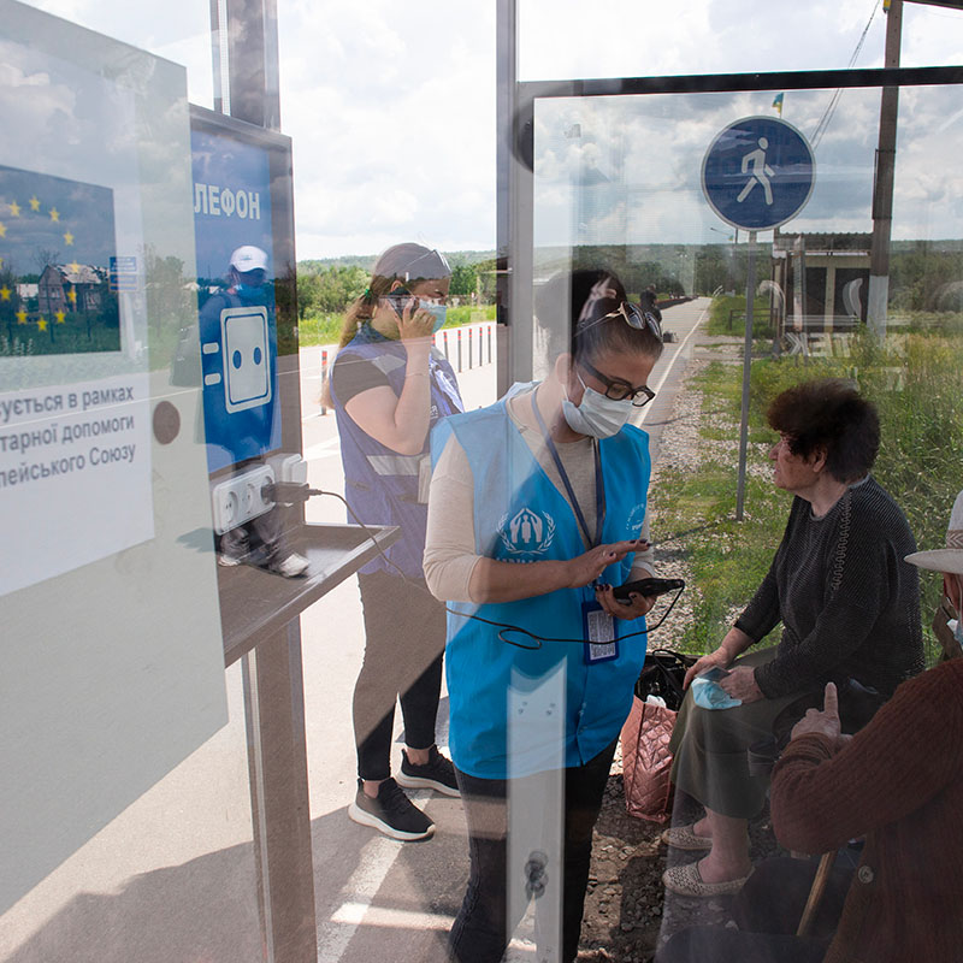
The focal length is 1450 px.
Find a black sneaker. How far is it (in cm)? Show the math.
Location: (390, 813)
Endpoints: (355, 797), (433, 831)
Span in pixels = sqrt((433 - 355)**2 + (831 - 797)**2) = 85 px
Actual span ~ 20.4 cm
Distance = focal length * actual span / span in pixels = 1450 * 20.4 / 85 = 348.0 cm
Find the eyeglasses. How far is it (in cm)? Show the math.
Location: (620, 388)
Endpoints: (575, 362), (649, 401)
Span in pixels = sqrt((649 - 575)**2 + (401 - 362)**2) = 84 px
Actual span ~ 17.3 cm
Distance = focal length * actual span / span in pixels = 1450 * 17.3 / 84 = 298.6 cm
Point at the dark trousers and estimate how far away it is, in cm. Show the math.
Location: (396, 668)
Endpoints: (387, 777), (406, 579)
Span in pixels = sqrt((406 - 387)**2 + (777 - 579)**2) = 199 px
Actual span ~ 46.7 cm
Distance = focal length * actual span / span in pixels = 1450 * 46.7 / 199 = 340.3 cm
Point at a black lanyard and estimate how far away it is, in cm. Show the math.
Location: (568, 484)
Endpoints: (533, 391), (601, 543)
Span in pixels = sqrt((601 - 533)**2 + (543 - 391)**2) = 167 px
Actual span ~ 35.3 cm
Distance = focal length * actual span / span in pixels = 1450 * 35.3 / 167 = 306.5 cm
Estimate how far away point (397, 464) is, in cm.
318.2
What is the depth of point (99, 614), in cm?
217.7
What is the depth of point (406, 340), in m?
3.11
